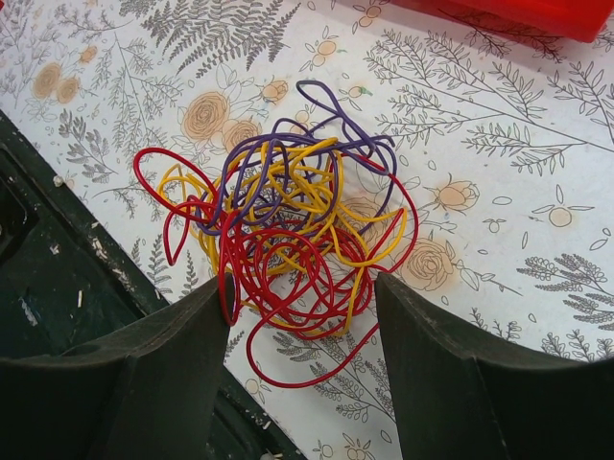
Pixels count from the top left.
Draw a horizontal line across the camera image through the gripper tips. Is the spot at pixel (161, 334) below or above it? below
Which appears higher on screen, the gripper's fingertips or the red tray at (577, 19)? the red tray at (577, 19)
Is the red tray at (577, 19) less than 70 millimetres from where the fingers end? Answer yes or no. no
